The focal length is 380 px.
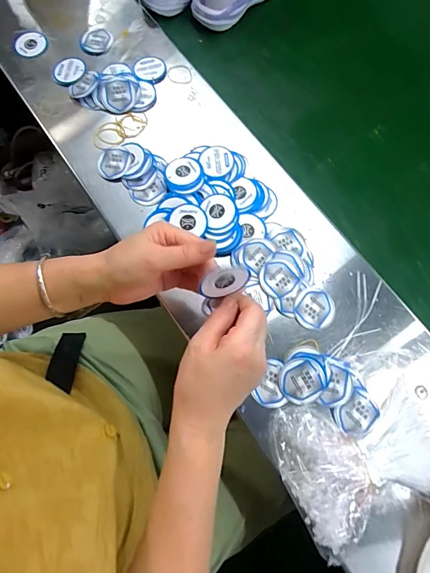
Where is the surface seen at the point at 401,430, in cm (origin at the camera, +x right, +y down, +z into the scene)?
(19.1, 14.6, 42.9)

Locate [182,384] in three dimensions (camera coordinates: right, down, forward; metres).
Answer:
(-0.028, 0.079, 0.329)

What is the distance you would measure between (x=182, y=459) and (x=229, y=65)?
21.60 inches

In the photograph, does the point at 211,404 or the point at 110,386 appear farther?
the point at 110,386

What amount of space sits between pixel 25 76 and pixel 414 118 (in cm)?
57.8

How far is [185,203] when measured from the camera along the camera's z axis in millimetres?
463

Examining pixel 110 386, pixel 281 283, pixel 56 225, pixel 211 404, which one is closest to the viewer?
pixel 211 404

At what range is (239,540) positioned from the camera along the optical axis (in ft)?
1.75

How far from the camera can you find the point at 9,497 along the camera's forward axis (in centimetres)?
27.6

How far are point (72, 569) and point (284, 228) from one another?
0.38 meters

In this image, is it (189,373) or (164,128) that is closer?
(189,373)

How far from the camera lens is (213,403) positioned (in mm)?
327

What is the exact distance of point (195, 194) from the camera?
0.47m

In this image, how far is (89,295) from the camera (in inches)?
14.25

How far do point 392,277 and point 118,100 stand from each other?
43.8 centimetres

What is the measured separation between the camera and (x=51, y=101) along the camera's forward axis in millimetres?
492

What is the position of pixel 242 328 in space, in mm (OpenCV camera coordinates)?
(23, 33, 330)

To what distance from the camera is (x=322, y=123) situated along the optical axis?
0.55 metres

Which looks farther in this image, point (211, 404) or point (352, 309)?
point (352, 309)

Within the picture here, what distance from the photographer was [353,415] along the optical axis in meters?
0.44

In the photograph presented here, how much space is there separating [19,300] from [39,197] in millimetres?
472

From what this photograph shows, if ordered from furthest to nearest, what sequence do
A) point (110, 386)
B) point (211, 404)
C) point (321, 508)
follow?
1. point (110, 386)
2. point (321, 508)
3. point (211, 404)

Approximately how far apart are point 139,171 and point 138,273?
0.20m
